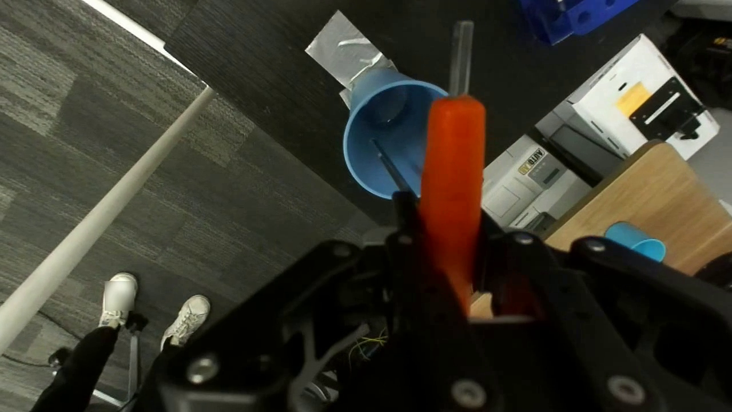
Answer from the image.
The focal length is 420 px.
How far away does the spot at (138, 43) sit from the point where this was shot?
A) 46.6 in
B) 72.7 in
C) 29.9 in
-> A
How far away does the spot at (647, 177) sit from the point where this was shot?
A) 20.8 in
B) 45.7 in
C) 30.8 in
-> C
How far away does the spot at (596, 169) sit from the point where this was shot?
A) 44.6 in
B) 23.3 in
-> A
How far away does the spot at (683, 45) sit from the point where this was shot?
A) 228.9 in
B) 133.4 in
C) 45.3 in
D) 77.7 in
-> C
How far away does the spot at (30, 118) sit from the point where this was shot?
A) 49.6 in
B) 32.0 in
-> A
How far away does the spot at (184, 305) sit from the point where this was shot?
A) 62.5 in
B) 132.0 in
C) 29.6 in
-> A
